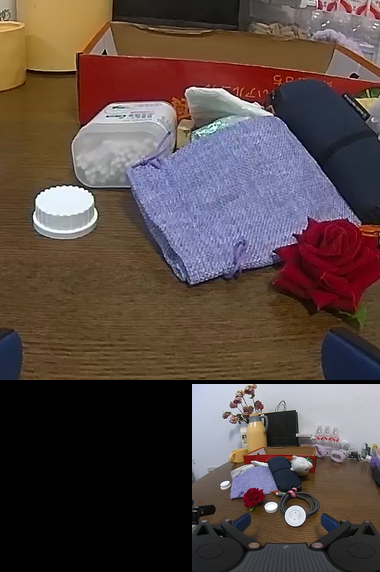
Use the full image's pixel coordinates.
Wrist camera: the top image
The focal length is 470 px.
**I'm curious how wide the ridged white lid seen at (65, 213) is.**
It's about 4.0 centimeters across.

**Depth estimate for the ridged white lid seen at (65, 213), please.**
27.4 centimeters, roughly.

